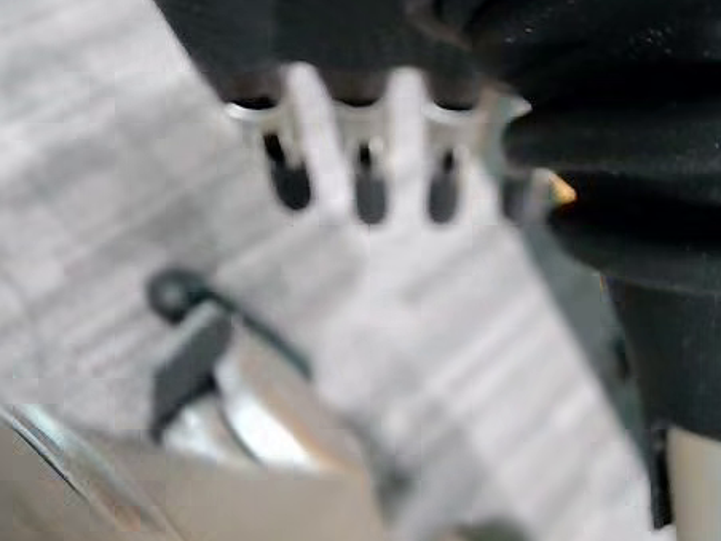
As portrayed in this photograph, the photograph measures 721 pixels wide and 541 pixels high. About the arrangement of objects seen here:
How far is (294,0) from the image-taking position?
86 mm

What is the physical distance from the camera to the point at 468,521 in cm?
60.0

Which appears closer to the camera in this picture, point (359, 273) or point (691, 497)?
point (691, 497)

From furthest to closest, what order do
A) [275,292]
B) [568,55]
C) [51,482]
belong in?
[275,292]
[51,482]
[568,55]

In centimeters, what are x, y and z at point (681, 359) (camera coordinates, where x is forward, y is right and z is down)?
(6.9, 4.8, 1.3)

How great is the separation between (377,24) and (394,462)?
22.06 inches

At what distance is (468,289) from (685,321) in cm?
57.2

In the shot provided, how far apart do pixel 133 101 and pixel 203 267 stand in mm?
175

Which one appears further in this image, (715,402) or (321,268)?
(321,268)

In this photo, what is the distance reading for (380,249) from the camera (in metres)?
0.59

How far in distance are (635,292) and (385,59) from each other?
6.7cm

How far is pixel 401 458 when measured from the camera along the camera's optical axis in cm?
57.8

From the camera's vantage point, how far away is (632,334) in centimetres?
7.6

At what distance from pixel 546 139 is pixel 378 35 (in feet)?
0.15

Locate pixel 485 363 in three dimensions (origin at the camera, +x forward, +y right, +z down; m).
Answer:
(0.630, 0.168, 0.124)

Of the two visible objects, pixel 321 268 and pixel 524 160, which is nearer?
pixel 524 160

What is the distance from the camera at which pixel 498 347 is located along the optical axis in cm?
63.7

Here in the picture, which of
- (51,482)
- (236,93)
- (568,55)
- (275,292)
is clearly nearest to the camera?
(568,55)

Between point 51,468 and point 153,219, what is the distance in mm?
458

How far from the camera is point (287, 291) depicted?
0.55m

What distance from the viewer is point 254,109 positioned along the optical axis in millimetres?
138

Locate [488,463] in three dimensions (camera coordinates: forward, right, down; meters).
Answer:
(0.619, 0.172, 0.258)

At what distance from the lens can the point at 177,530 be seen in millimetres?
110
